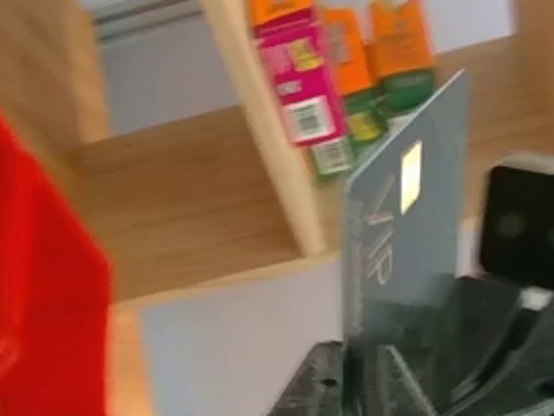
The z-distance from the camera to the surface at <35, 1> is 83 cm.
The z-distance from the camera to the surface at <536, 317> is 25 cm.
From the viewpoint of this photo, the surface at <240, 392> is 89 cm away.
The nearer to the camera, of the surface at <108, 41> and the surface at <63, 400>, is the surface at <63, 400>.
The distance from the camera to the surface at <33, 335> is 58 cm.
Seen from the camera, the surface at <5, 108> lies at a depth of 70 cm.
